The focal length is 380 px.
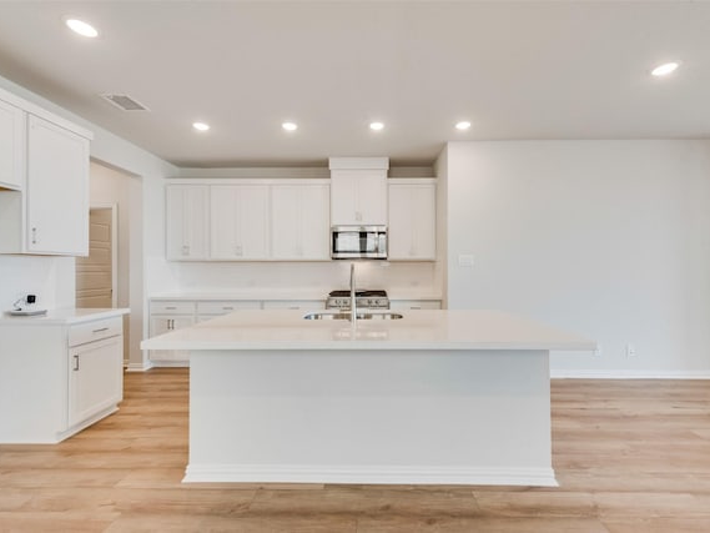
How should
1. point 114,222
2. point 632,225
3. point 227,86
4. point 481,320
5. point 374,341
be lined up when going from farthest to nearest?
1. point 114,222
2. point 632,225
3. point 227,86
4. point 481,320
5. point 374,341

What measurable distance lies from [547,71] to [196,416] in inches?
123

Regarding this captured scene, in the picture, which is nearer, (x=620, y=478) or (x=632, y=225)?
(x=620, y=478)

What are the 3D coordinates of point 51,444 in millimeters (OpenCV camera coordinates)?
(-2060, 1216, 2678)

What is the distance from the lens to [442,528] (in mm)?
1743

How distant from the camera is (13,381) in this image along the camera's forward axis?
8.86 feet

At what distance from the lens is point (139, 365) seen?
15.1 feet

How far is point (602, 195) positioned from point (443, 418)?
3319 millimetres

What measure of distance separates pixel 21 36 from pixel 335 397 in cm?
276

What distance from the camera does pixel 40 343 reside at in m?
2.72

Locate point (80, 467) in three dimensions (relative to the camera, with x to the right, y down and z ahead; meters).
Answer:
(-1.66, 1.22, 2.38)

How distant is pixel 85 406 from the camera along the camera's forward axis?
2900mm

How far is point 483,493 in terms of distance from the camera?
6.52 ft

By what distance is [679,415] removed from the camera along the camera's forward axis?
3000mm

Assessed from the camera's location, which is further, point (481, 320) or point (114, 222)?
point (114, 222)

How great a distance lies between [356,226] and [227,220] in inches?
65.9

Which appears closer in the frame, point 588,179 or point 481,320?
point 481,320

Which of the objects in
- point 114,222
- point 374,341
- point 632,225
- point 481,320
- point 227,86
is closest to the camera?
point 374,341

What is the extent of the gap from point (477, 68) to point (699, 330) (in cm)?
379

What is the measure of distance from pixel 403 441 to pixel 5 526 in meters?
1.95

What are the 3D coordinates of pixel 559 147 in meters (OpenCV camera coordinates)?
(2.22, -1.28, 4.03)

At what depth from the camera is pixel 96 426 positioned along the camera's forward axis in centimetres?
299

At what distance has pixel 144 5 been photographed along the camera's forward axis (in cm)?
200
